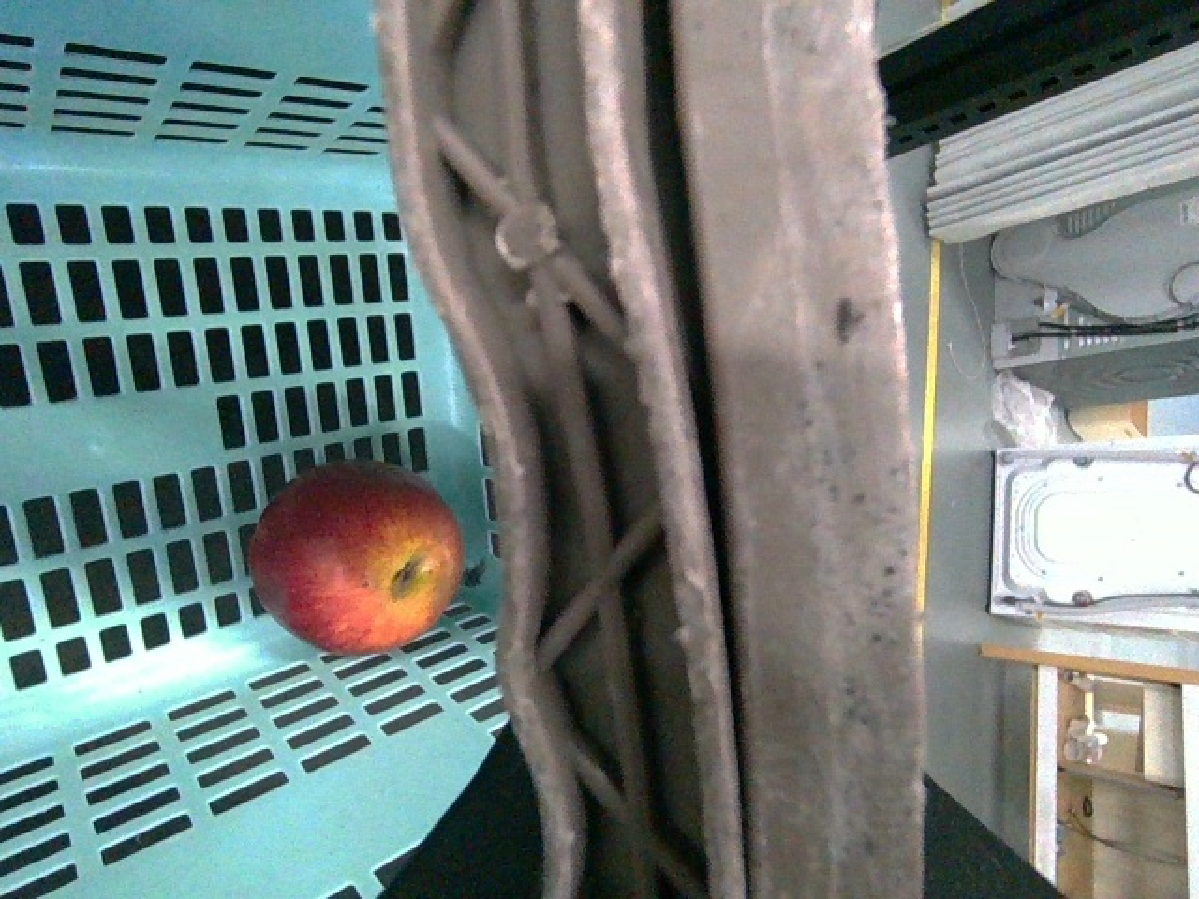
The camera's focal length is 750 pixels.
Q: From this photo, how wide is the apple?
Options: 0.072 m | 0.037 m
A: 0.072 m
Q: distance from camera to the apple?
Options: 0.249 m | 0.057 m | 0.119 m
A: 0.249 m
